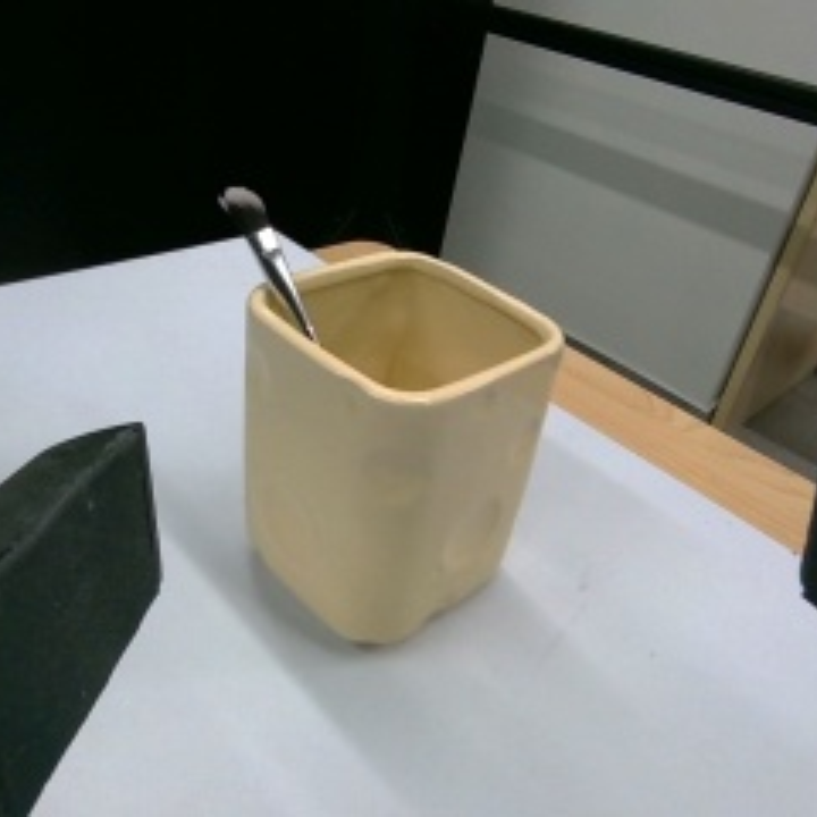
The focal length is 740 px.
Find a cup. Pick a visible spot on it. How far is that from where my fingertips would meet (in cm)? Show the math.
Where the fingertips would meet: at (476, 451), depth ~ 11.2 cm
Cup: at (396, 410), depth ~ 19.3 cm
Ahead = object depth - fingertip depth = 19.3 - 11.2 = 8.1 cm
Right of the fingertips ~ -1.4 cm
Down from the fingertips ~ -0.6 cm
Straight-line distance = sqrt(ahead**2 + right**2 + down**2) = sqrt(8.1**2 + (-1.4)**2 + (-0.6)**2) = 8.2 cm
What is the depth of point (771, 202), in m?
1.252
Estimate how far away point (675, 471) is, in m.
0.399
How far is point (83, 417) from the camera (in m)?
0.342
